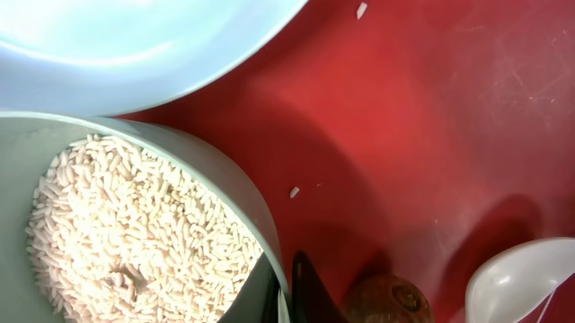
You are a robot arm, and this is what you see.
What's the camera depth reading for point (124,171)?
1. 6.4 centimeters
2. 10.8 centimeters
2. 10.8 centimeters
I'm wondering how far point (401,120) is from point (22,63).
1. 129.6 centimeters
2. 13.2 centimeters
3. 60.6 centimeters
4. 28.3 centimeters
2. 13.2 centimeters
What's the depth of point (25,83) in this frame?
1. 9.5 centimeters
2. 35.1 centimeters
3. 18.3 centimeters
4. 5.0 centimeters
1. 9.5 centimeters
Does point (401,120) fall at a range of less than 7 centimeters from the camera?
1. No
2. Yes
1. No
